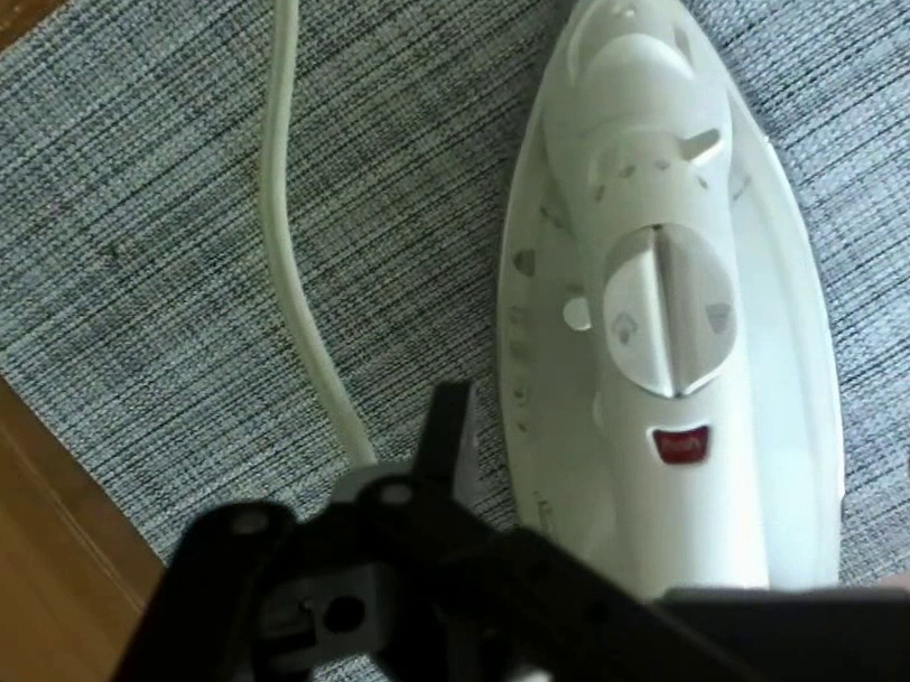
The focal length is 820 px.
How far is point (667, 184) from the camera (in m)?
0.179
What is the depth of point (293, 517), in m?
0.110
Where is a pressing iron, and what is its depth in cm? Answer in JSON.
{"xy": [665, 337], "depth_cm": 16.5}
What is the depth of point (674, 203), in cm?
17.5
